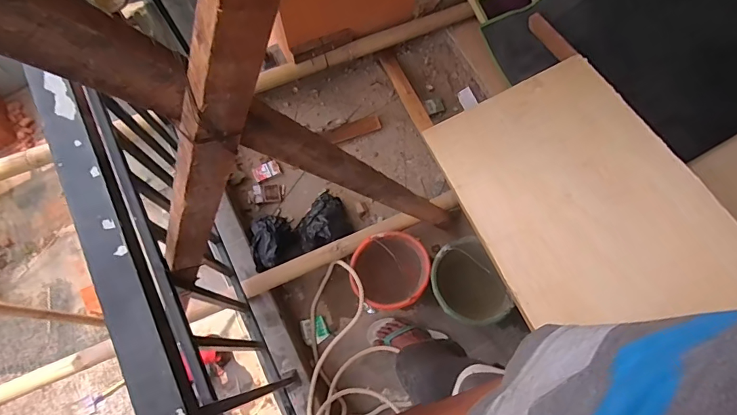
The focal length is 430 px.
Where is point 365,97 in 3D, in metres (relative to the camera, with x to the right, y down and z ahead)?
(-0.011, -0.404, 1.594)

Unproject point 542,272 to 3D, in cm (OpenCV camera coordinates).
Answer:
(47.9, 17.8, 119.0)

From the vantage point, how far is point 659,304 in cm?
107.1

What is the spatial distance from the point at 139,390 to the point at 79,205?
266mm

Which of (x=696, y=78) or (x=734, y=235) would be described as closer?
(x=734, y=235)

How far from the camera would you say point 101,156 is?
64.3 centimetres

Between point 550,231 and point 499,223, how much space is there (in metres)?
0.14

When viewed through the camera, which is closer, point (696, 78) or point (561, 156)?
point (561, 156)

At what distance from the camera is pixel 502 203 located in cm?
127.5

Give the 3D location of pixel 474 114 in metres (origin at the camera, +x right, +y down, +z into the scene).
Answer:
(0.333, -0.290, 1.354)

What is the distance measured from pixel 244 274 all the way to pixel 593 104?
118.0 centimetres

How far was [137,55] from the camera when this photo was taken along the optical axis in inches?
14.50

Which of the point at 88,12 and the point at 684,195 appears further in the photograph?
the point at 684,195

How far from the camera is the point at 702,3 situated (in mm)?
1527

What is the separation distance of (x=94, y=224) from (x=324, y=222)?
79.5 centimetres

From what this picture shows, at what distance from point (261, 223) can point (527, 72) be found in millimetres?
1012

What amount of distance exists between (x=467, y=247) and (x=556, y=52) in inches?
28.30

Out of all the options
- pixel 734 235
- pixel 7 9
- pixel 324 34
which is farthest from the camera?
pixel 324 34

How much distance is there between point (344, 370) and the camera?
1358 millimetres

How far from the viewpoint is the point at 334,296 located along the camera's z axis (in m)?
1.42

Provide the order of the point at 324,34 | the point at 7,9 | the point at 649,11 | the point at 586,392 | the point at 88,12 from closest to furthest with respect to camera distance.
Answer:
the point at 586,392
the point at 7,9
the point at 88,12
the point at 324,34
the point at 649,11

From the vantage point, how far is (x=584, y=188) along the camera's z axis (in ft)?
4.05

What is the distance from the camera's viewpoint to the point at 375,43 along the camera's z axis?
1502 millimetres
